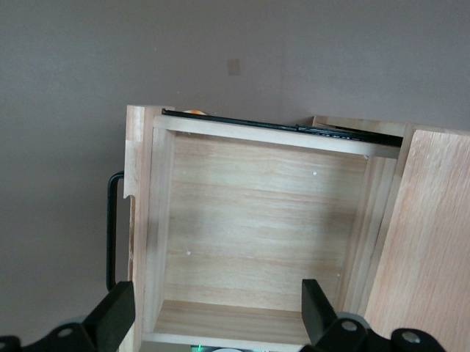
find the forward offset of the drawer seen at (257, 220) from the fingertips along the tool axis
(Unit: cm) Digits only.
=> 22.6
Looking at the gripper, is the drawer seen at (257, 220) off to its left or its right?
=> right
